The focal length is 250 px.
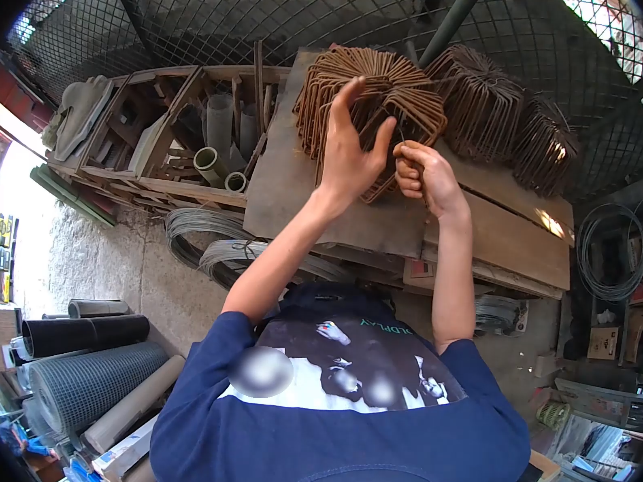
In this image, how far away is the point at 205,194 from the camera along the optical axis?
28.68 inches

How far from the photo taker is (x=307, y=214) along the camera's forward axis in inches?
12.49

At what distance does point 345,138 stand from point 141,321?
1692mm

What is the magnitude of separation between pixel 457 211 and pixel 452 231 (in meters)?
0.032

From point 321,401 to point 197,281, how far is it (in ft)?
4.967

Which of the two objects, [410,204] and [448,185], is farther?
[410,204]

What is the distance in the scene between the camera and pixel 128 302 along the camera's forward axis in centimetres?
140.2

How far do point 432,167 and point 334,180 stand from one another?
0.123 m

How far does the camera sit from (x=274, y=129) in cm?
54.2

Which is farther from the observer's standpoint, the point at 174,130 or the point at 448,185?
the point at 174,130

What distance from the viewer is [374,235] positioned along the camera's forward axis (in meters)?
0.474

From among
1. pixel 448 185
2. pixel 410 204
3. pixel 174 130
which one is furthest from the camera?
pixel 174 130

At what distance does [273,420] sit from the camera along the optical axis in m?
0.167

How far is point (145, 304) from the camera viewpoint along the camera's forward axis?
1.406 meters

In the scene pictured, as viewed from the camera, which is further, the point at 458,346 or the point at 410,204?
the point at 410,204

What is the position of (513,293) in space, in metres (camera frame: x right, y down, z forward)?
(0.743, 0.206, 0.737)

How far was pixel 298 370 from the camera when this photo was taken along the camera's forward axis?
23.2cm

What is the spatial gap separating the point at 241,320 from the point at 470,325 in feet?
1.145

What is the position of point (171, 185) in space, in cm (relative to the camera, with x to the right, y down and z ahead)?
(-51.5, -18.8, 72.6)

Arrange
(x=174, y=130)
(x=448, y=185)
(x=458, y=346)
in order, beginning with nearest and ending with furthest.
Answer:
(x=448, y=185), (x=458, y=346), (x=174, y=130)

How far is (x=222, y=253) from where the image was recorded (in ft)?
2.992

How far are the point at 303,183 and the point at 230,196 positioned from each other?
330mm

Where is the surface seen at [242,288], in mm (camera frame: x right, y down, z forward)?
(-109, 66, 331)
